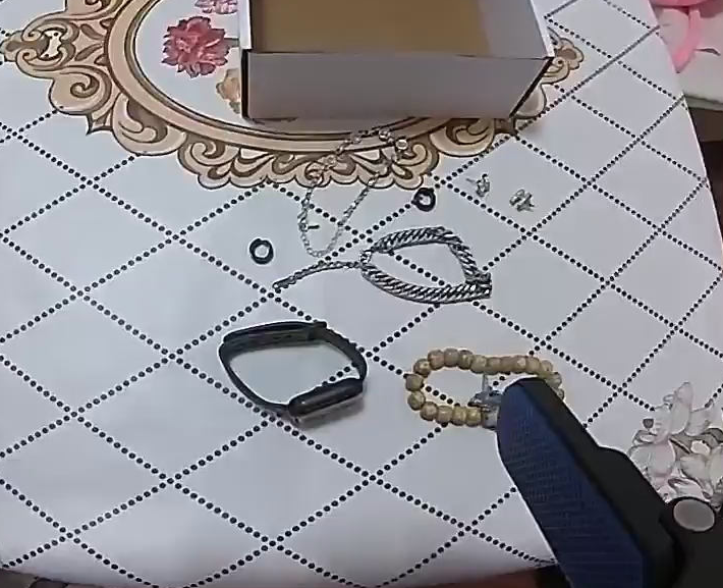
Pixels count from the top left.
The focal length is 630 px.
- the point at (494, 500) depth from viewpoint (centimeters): 34
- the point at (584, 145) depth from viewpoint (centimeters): 41
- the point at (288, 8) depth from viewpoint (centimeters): 39
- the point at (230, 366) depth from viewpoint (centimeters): 33
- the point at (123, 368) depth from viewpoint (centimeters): 32
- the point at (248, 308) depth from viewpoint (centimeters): 34
